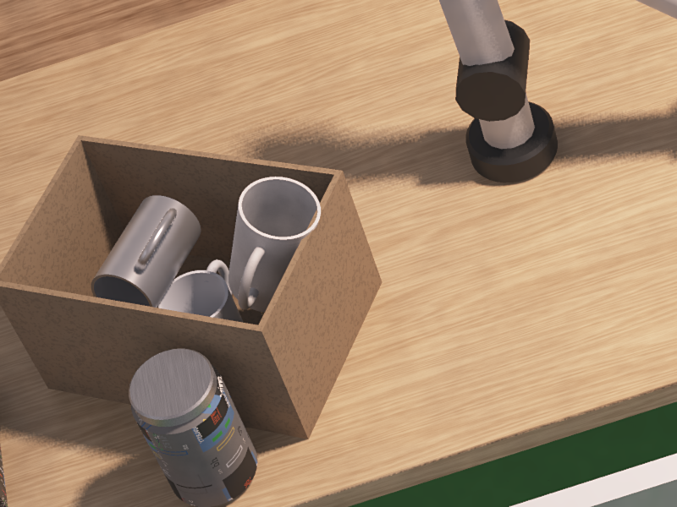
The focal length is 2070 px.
Operator: quick q: the mug at (x=148, y=253) under 3.2 m from the cam?
Robot: yes
Operator: quick q: point (x=231, y=101) under 4 m from the cam?
Robot: yes
Operator: quick q: the jar at (x=192, y=427) under 1.2 m from the cam?
Robot: no
Operator: quick q: point (x=414, y=170) under 1 m from the cam?
Robot: no
Operator: quick q: point (x=513, y=319) under 1 m from the cam?
Robot: no
